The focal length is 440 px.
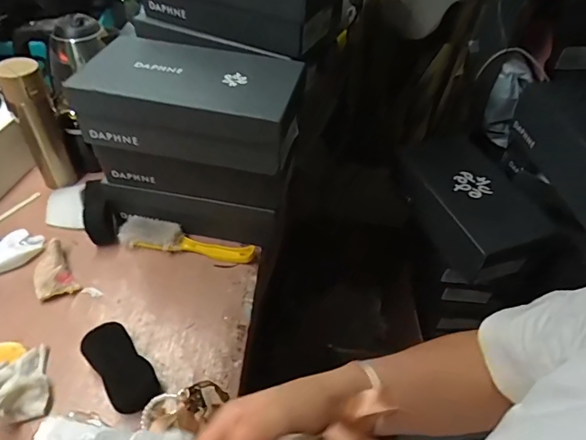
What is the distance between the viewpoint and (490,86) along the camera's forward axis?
967mm

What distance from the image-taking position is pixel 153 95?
0.577 metres

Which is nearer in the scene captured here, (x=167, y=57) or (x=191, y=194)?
(x=167, y=57)

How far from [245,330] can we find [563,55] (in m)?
0.892

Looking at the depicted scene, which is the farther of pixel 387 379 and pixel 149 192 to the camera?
pixel 149 192

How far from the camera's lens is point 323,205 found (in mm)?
1069

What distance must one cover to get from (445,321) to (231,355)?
59.1 centimetres

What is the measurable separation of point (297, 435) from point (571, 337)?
0.622 feet

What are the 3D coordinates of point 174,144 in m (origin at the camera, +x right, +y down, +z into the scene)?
(-0.165, -0.105, 0.617)

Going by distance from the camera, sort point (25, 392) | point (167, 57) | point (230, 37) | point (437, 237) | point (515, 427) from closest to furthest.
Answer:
point (515, 427), point (25, 392), point (167, 57), point (230, 37), point (437, 237)

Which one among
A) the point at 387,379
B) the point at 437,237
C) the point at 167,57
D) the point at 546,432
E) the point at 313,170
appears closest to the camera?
the point at 546,432

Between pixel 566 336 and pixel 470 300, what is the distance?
71.7cm

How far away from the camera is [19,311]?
665 millimetres

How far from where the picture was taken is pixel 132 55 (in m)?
0.617

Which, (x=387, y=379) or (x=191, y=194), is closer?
(x=387, y=379)

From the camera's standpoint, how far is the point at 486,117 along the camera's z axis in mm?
1001

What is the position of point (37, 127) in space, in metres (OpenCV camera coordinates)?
(-0.440, -0.160, 0.759)

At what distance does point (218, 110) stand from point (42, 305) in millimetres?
409

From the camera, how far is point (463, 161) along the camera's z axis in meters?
0.866

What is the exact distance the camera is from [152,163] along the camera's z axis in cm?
66.3

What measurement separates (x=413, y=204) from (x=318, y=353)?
37.2cm

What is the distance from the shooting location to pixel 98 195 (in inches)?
29.22

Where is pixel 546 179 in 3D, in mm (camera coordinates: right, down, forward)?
(458, -74, 797)
